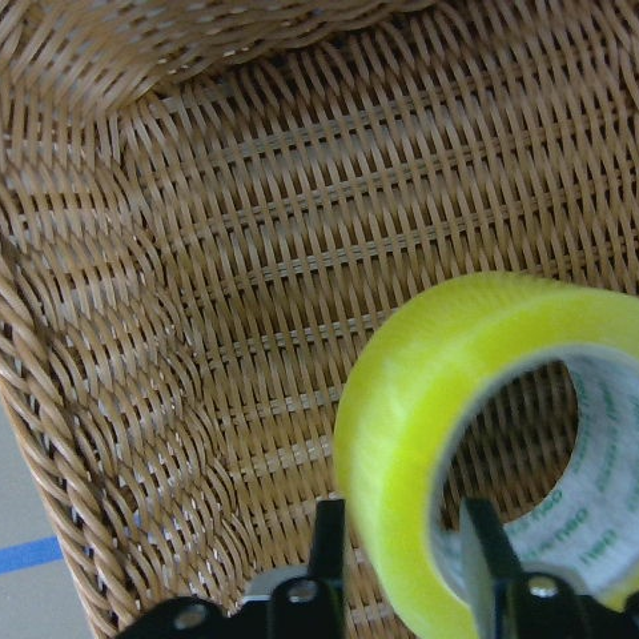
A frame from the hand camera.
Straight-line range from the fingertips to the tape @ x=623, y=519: 87 mm.
